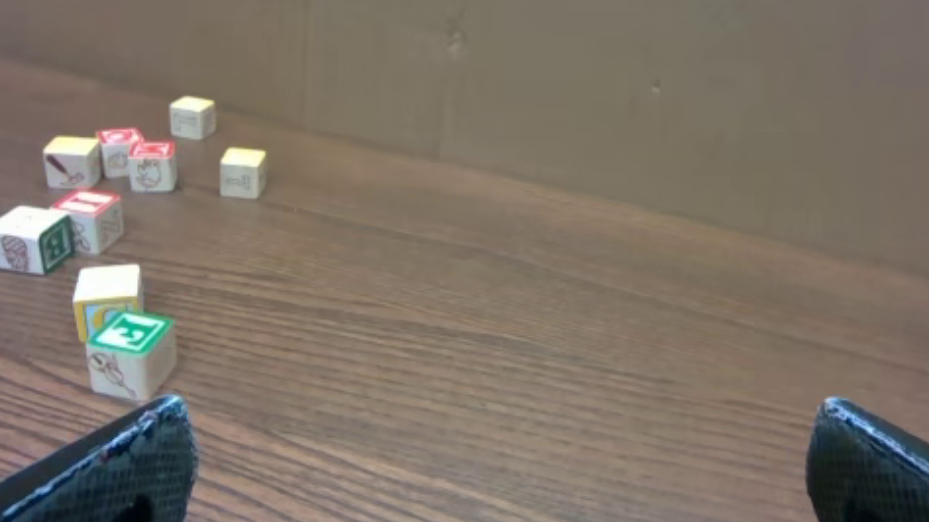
Question: Is the red-bordered white cube seen at <95, 208> to be moved right or left in the image to line up with the gripper, which stays still?
Answer: Right.

Question: Tell me: right or left, which direction moves the gripper away from the green-faced cube seen at <130, 348>?
Answer: Right.

Question: Is 100 mm forward too short, in the sense that the gripper's fingertips would stop short of the red-bordered white cube seen at <95, 208>? Reply YES or NO.
Answer: YES.

Question: The green-faced cube seen at <130, 348> doesn't move. Which direction in the frame, up or down, does the red-bordered white cube seen at <95, 208> have to travel to reach it?
Answer: Down.

Question: i'm wondering: would 80 mm forward take the fingertips past the green-faced cube seen at <130, 348>? Reply YES or NO.
Answer: NO.

